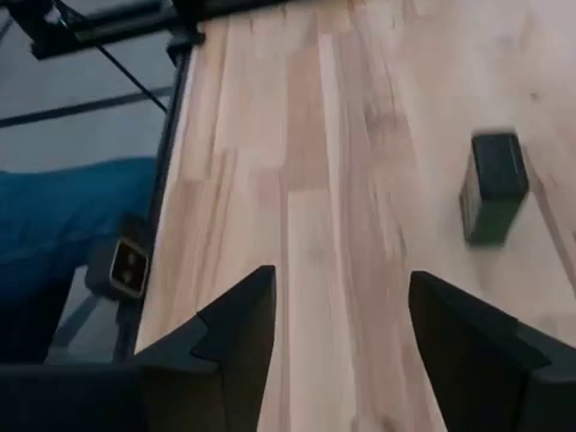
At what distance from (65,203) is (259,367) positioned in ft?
2.10

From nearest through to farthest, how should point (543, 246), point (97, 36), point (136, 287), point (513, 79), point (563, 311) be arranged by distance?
point (563, 311), point (543, 246), point (136, 287), point (513, 79), point (97, 36)

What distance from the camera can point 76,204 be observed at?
62.1 centimetres

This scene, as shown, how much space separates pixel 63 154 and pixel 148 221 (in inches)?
63.22

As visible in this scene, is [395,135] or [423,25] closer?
[395,135]

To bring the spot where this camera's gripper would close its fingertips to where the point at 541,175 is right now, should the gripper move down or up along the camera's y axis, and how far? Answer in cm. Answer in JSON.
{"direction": "up", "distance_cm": 5.6}

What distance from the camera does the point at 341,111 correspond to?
437 millimetres

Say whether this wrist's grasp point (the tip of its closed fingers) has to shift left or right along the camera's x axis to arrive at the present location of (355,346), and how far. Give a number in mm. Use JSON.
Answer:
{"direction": "right", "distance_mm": 37}

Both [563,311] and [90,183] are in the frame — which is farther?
[90,183]

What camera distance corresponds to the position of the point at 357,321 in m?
0.31

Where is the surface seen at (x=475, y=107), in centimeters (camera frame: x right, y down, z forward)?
(19.6, -11.3, 39.2)

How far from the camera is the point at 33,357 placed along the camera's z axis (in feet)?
2.00

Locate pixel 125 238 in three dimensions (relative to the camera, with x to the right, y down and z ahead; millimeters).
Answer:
(-149, 21, 363)

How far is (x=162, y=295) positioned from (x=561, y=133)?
16.01 inches

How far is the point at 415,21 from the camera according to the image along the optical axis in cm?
48.6

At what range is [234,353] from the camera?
0.213ft

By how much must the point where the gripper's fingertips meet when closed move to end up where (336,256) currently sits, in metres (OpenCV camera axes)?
(0.027, 0.017, 0.238)

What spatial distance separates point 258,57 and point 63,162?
5.006ft

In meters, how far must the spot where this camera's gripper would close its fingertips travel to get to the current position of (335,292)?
0.23

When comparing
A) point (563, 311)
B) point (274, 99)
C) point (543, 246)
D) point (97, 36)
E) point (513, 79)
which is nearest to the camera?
point (563, 311)

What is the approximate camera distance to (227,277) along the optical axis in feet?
1.19

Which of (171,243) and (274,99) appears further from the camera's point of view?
(274,99)

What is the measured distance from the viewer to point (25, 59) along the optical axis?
232.1 centimetres

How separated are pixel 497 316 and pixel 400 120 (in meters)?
0.36

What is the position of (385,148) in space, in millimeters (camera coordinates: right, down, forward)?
(101, -70, 394)

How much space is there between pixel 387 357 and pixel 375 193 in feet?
0.50

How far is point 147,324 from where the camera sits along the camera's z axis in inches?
14.14
